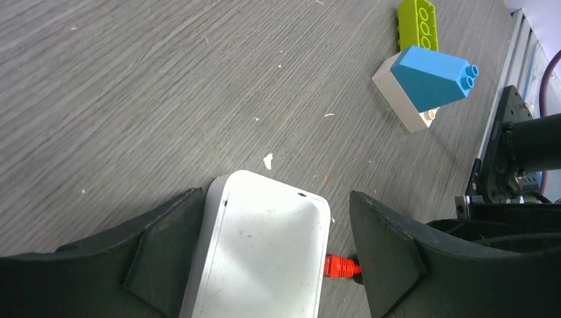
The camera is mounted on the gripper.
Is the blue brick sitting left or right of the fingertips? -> right
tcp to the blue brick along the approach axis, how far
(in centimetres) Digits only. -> 10.2
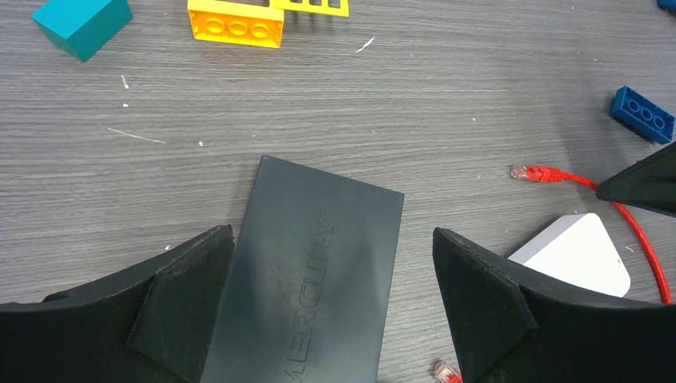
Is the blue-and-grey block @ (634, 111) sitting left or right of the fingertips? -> right
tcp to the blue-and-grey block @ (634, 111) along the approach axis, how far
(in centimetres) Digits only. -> 19.3
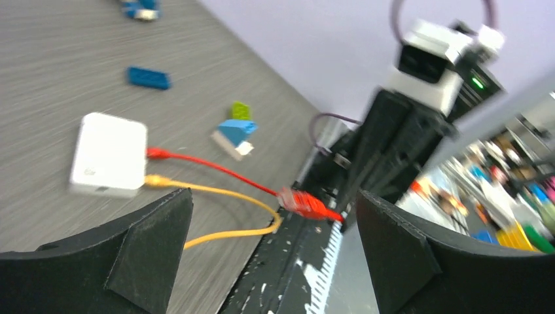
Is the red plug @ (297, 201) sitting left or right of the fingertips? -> right
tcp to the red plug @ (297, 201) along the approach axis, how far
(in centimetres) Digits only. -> 0.8
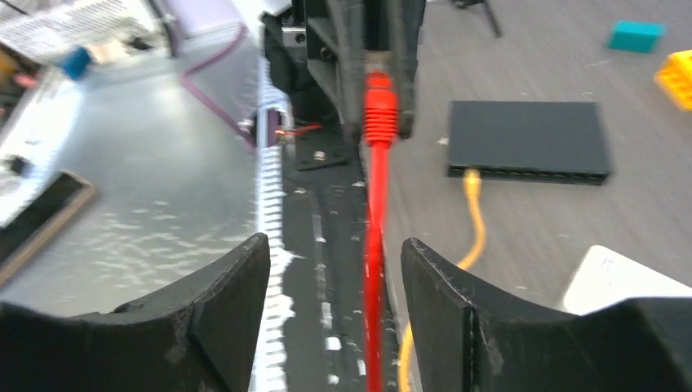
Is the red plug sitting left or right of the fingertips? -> right
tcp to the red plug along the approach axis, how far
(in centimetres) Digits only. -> 3.5
